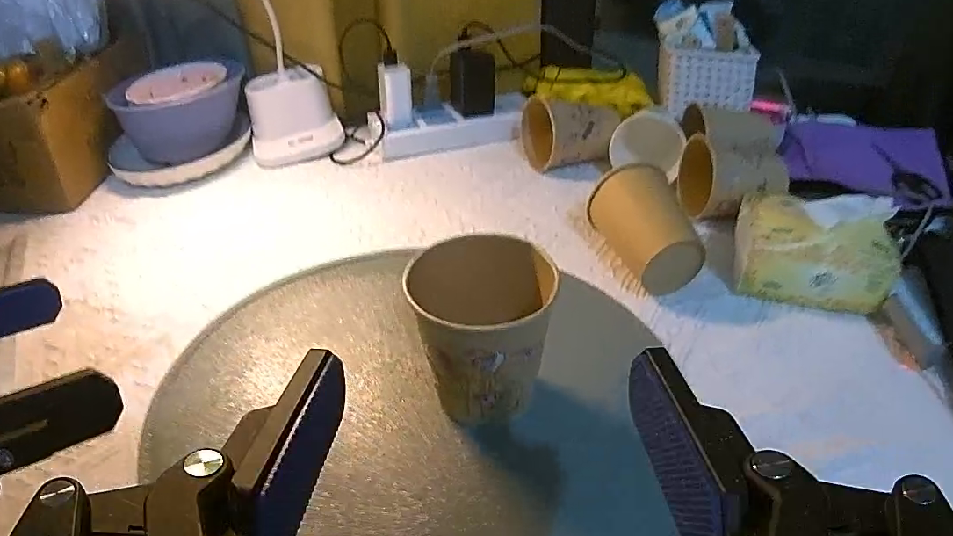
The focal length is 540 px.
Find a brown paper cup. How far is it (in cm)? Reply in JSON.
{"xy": [481, 332], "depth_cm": 22.3}
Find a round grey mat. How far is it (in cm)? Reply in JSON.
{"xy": [363, 501], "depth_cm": 23.2}
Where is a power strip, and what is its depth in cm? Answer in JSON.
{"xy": [441, 130], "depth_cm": 56.4}
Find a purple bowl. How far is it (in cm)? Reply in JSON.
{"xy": [179, 111], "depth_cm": 47.7}
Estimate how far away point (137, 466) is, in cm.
23.5
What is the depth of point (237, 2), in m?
0.532
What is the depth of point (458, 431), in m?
0.271
